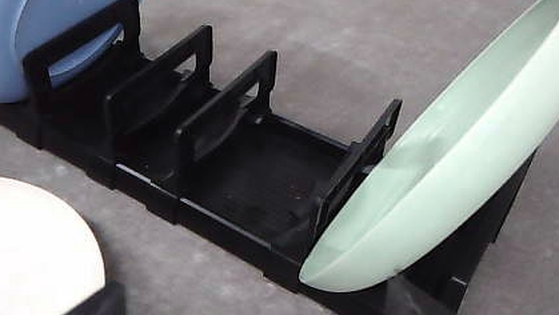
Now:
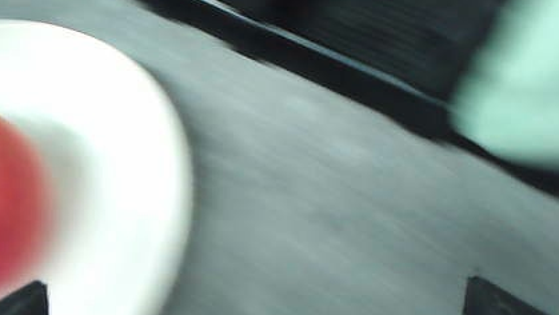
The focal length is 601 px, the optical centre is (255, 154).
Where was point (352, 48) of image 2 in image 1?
[238, 219]
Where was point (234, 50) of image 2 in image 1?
[154, 213]
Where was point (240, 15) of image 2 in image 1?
[160, 188]
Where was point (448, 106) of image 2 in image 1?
[296, 262]
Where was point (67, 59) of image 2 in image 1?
[26, 209]
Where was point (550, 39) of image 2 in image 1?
[362, 223]
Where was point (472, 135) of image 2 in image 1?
[303, 277]
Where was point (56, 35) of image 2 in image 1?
[21, 190]
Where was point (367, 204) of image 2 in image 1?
out of view
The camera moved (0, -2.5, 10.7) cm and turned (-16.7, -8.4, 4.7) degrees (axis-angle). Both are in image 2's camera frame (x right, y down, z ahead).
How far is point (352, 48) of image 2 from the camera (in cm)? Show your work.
In image 1: (238, 219)
Lens distortion: small
Corrected for the turn = (238, 219) rotated by (16.7, 8.4, -4.7) degrees = (325, 40)
Parallax in x = 325 - 352 = -27 px
Pixels from centre = 325 - 255 = 70 px
Depth = (focal length · move right - pixels from centre · move ahead) / parallax = (601 · 0 - 70 · 10.7) / (-27) = (0 - 749) / (-27) = -749 / (-27) = 27.7 cm
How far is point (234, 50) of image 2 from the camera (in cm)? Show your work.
In image 1: (154, 213)
Lens distortion: small
Corrected for the turn = (154, 213) rotated by (16.7, 8.4, -4.7) degrees = (241, 41)
Parallax in y = 41 - 50 = -9 px, too small to triangulate
Depth by eye ≈ 29.1 cm
